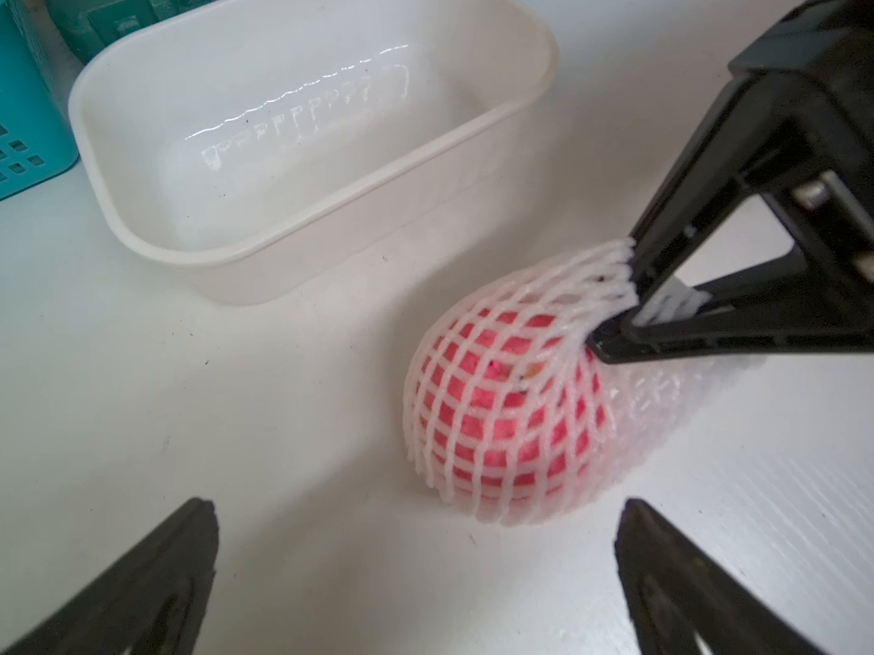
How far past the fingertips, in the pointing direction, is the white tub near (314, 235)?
That'd be 121 millimeters.
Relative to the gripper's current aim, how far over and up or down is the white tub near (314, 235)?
49 millimeters to the left and 21 millimeters up, roughly.
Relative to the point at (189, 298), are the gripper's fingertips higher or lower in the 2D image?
In the 2D image, the gripper's fingertips appear lower than the point at (189, 298).
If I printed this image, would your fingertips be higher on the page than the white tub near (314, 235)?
No.
